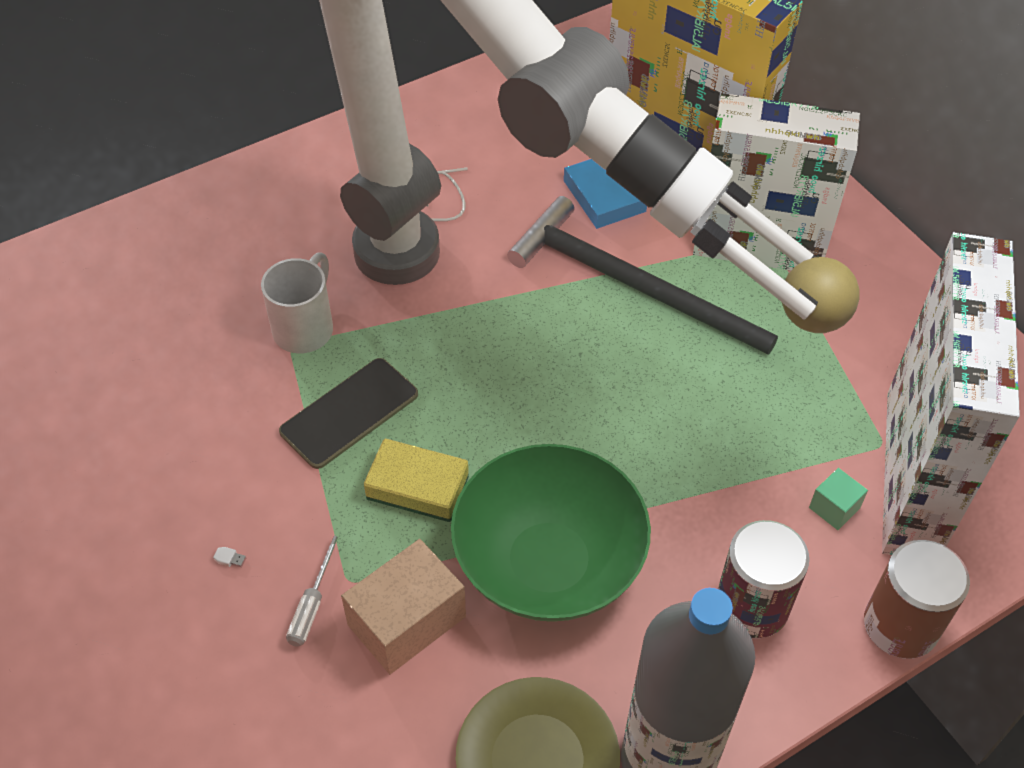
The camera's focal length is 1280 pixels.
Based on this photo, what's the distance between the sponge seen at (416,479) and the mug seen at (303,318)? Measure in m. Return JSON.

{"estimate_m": 0.23}

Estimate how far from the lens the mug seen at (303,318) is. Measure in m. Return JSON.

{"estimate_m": 1.42}

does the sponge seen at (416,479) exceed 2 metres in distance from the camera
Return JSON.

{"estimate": false}

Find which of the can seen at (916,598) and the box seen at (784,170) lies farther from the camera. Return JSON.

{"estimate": "box"}

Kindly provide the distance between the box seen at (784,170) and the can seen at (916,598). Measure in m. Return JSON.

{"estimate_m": 0.51}

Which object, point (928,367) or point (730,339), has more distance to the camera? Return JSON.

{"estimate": "point (730,339)"}

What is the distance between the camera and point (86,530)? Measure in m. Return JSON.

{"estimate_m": 1.33}

